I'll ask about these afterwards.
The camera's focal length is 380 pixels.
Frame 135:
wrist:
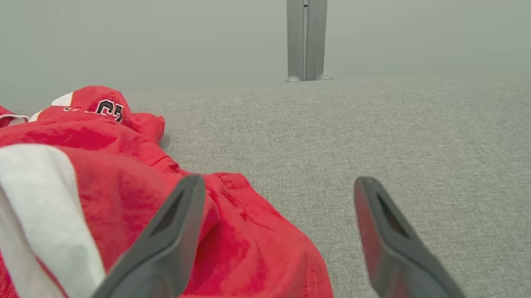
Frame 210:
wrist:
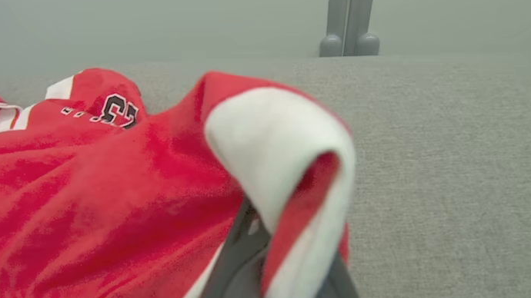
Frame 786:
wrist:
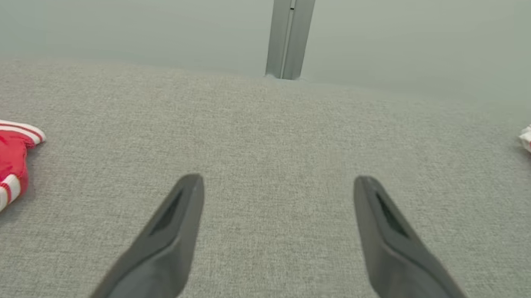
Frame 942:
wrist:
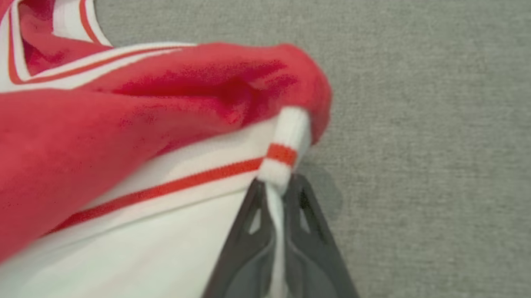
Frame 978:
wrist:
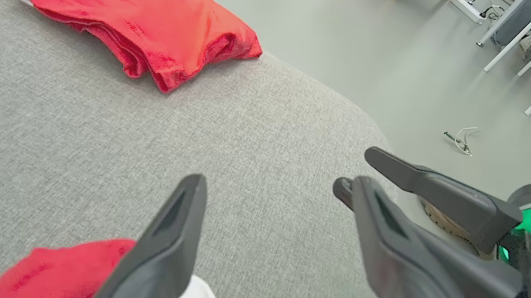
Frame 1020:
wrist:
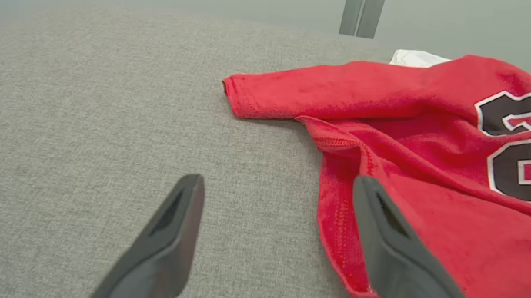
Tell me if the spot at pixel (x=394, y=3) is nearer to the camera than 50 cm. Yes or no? no
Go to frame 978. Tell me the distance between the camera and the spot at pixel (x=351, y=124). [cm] 39 cm
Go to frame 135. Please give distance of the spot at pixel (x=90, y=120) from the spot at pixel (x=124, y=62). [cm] 51 cm
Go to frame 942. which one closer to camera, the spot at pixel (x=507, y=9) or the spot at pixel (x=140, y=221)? the spot at pixel (x=140, y=221)
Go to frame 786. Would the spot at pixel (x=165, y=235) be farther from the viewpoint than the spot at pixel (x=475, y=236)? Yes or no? no
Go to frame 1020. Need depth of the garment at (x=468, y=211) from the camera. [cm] 21 cm
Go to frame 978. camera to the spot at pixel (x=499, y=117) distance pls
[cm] 147 cm
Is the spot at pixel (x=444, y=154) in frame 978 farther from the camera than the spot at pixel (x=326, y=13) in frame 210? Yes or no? yes
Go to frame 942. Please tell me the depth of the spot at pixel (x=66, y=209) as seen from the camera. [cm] 11 cm
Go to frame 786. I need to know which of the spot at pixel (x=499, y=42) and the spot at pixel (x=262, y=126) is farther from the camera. the spot at pixel (x=499, y=42)
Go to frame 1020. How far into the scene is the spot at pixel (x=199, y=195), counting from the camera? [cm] 10 cm
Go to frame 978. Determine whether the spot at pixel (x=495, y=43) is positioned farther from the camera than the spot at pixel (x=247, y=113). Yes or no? yes
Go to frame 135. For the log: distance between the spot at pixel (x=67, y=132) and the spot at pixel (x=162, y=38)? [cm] 50 cm
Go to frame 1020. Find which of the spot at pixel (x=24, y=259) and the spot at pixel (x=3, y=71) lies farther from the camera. the spot at pixel (x=3, y=71)
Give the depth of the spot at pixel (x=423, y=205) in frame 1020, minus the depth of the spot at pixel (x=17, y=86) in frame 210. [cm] -13 cm
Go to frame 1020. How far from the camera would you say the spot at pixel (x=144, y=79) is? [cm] 32 cm
